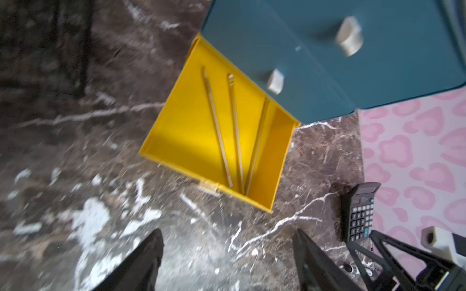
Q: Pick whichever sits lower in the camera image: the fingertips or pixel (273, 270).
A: In the camera image, pixel (273, 270) appears lower than the fingertips.
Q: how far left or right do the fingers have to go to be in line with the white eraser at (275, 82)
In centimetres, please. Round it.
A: Looks like 5 cm to the right.
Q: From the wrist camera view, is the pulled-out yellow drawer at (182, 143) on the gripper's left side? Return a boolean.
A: true
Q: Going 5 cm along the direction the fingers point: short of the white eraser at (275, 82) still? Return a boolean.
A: true
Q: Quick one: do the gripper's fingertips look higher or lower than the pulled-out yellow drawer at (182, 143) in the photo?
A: In the photo, the gripper's fingertips appear lower than the pulled-out yellow drawer at (182, 143).
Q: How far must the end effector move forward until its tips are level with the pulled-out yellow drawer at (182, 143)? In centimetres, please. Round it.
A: About 16 cm along the axis.
